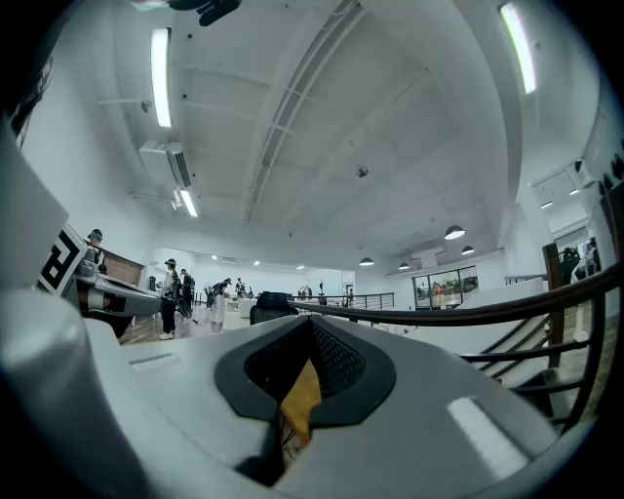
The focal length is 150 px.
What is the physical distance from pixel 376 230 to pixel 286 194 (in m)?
3.325

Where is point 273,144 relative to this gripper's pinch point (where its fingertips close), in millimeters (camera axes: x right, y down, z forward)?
(-668, -1754, 2090)

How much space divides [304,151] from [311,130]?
1.480ft

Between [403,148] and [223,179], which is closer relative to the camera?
[403,148]

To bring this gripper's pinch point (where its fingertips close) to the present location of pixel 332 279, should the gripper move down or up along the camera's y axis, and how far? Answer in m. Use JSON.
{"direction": "down", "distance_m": 1.466}

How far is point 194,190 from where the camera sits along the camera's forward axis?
10.102 feet

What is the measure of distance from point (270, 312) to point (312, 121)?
8.768 ft

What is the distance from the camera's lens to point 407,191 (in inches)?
124.52

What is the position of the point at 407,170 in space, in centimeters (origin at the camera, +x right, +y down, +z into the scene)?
(201.3, -157.1, 262.2)

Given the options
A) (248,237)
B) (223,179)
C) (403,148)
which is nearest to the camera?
(403,148)

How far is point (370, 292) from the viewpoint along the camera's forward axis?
222.29 inches

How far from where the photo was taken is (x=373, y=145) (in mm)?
2236

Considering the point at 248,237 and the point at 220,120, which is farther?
the point at 248,237

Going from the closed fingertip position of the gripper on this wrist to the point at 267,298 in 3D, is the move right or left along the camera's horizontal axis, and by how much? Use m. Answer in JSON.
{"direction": "left", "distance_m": 0.445}

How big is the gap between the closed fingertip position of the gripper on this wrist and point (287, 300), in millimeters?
1368

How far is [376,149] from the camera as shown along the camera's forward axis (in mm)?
2309

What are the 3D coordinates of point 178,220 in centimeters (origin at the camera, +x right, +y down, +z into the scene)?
(-423.6, -72.1, 365.5)

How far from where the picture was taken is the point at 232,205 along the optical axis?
3.795 m

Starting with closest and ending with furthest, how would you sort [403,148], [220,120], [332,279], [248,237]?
[220,120], [403,148], [248,237], [332,279]

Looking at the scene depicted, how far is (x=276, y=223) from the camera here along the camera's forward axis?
4.924 meters

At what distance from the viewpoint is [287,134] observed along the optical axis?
208.5 centimetres

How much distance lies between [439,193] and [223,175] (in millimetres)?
5269

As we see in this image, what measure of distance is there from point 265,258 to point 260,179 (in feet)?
8.729

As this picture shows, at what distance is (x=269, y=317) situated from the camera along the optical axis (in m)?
1.300

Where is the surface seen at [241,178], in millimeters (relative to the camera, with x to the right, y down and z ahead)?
(-1597, -1447, 2931)

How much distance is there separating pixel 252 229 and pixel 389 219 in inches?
177.48

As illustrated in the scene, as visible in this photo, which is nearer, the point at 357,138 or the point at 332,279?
the point at 357,138
